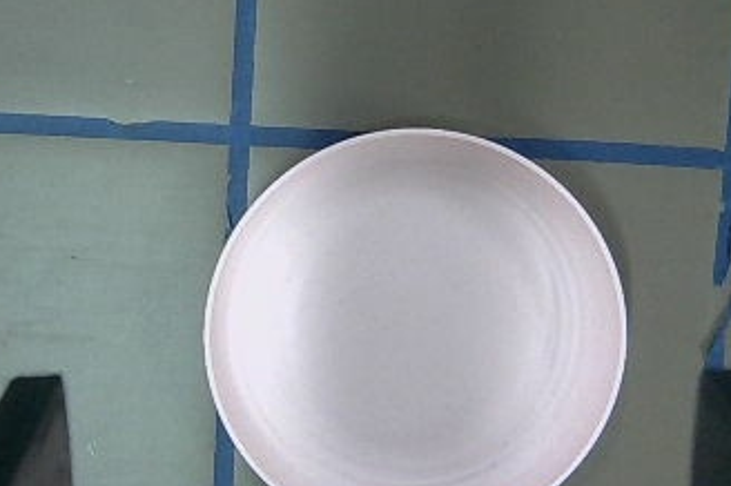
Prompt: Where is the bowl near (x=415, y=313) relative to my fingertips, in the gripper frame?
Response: You'd move 0.036 m right, 0.113 m down and 0.334 m forward.

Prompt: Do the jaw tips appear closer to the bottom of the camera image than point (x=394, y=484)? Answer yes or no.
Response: No.

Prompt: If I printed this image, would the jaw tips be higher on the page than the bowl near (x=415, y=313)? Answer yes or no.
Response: No.

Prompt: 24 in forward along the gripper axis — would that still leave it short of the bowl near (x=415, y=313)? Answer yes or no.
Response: No

